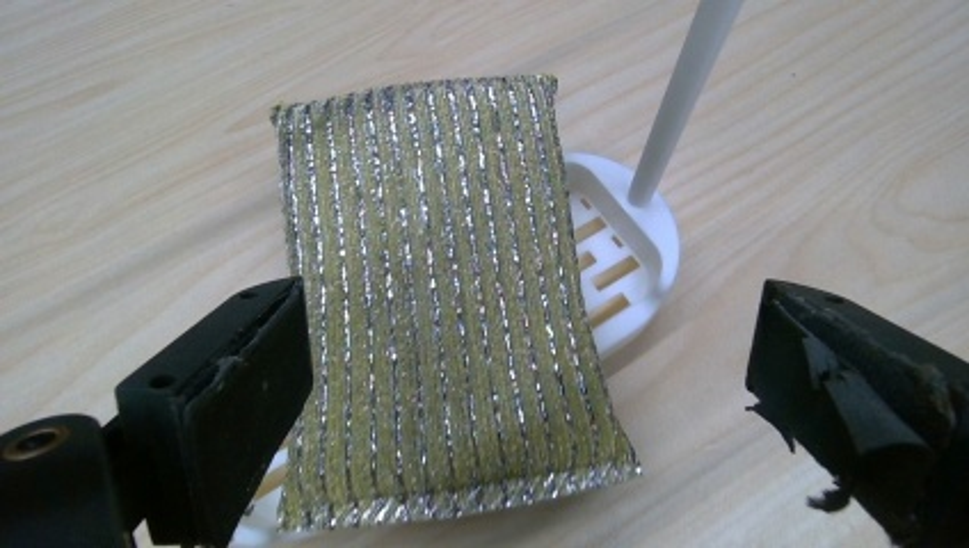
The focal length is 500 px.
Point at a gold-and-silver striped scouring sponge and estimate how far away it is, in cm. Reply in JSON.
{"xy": [455, 425], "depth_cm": 12.8}
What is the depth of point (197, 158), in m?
0.21
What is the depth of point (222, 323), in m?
0.08
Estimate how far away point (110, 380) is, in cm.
17.3
